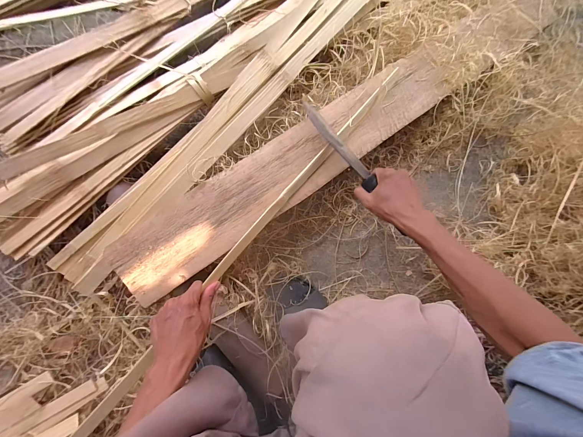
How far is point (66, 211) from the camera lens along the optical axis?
1.652 ft

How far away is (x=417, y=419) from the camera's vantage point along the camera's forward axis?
4.86 inches

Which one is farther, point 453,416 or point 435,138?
point 435,138

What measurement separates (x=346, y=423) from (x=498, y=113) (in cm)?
73.0

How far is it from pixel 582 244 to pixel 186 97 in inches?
31.15

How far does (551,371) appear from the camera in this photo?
25.3cm

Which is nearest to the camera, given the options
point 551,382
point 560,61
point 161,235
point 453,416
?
point 453,416

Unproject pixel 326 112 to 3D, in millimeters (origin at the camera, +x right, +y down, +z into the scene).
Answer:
(69, -212, 540)

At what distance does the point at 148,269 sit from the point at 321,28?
57.6 cm

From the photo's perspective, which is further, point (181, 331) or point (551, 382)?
point (181, 331)

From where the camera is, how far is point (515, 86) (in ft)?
1.967

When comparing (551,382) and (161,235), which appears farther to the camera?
(161,235)

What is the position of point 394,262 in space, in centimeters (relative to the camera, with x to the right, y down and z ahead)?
(23.1, 9.8, 60.6)

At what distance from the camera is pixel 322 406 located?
5.58 inches

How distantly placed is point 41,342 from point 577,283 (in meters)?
0.999

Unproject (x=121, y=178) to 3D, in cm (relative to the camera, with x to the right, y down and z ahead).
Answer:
(-33.3, -7.8, 52.9)

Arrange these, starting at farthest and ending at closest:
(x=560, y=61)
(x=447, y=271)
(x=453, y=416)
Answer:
(x=560, y=61)
(x=447, y=271)
(x=453, y=416)

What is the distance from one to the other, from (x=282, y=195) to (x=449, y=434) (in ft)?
1.322

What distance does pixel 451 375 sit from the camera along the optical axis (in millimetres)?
134

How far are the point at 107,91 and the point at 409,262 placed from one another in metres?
0.744

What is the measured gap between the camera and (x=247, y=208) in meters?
0.492

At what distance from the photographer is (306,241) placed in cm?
59.1

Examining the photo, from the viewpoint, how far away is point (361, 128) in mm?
543
